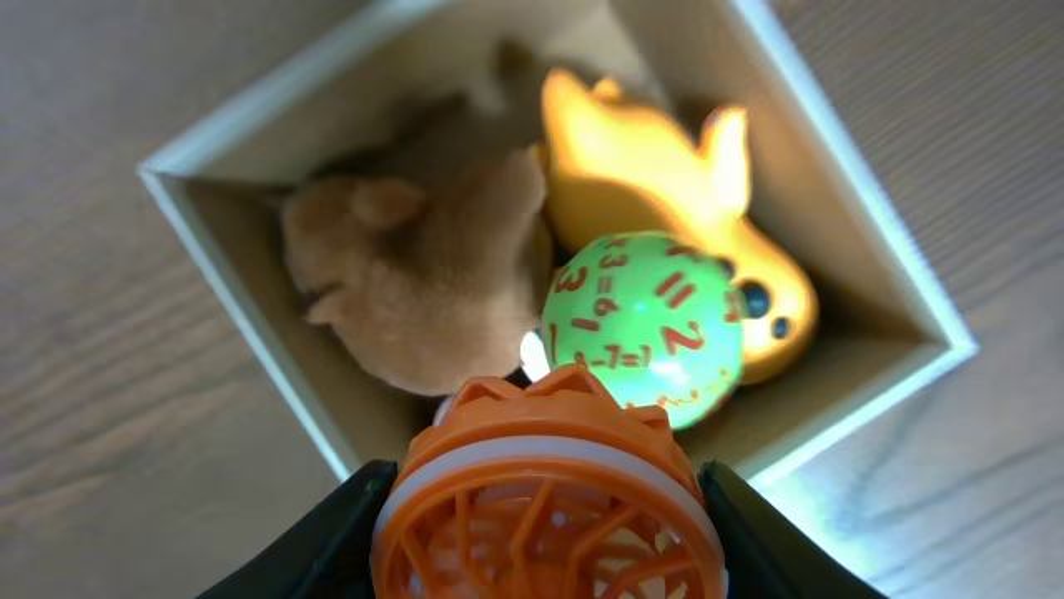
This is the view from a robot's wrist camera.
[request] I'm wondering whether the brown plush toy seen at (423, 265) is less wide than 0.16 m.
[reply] Yes.
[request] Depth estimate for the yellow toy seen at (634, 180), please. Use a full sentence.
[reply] Seen from the camera, the yellow toy seen at (634, 180) lies at a depth of 0.200 m.
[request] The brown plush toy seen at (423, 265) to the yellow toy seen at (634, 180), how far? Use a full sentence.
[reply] The yellow toy seen at (634, 180) lies at a distance from the brown plush toy seen at (423, 265) of about 0.083 m.
